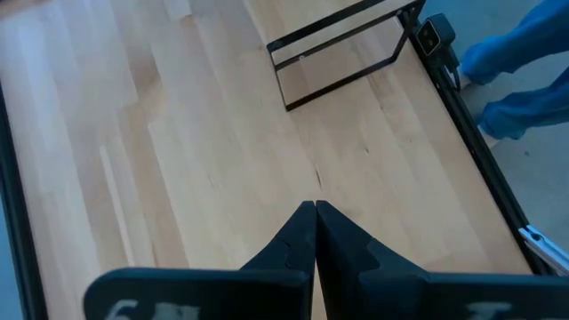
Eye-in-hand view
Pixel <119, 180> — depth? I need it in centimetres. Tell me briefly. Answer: Pixel <119, 180> has a depth from the camera of 48.6cm.
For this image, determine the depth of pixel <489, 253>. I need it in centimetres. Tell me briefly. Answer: The camera's distance to pixel <489, 253> comes out to 42.0cm.
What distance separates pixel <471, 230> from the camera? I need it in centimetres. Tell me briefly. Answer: The distance from the camera to pixel <471, 230> is 42.7cm.
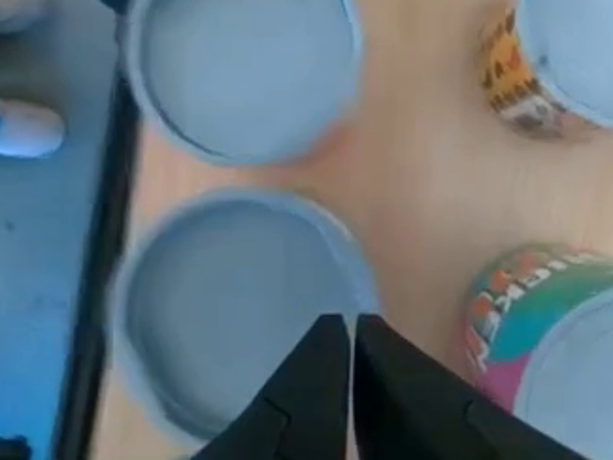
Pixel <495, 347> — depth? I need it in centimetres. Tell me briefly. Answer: Pixel <495, 347> has a depth from the camera of 16.2cm.
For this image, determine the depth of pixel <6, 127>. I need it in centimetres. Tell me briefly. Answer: The camera's distance to pixel <6, 127> comes out to 110.4cm.
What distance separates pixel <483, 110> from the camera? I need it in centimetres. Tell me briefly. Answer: The distance from the camera to pixel <483, 110> is 21.4cm.
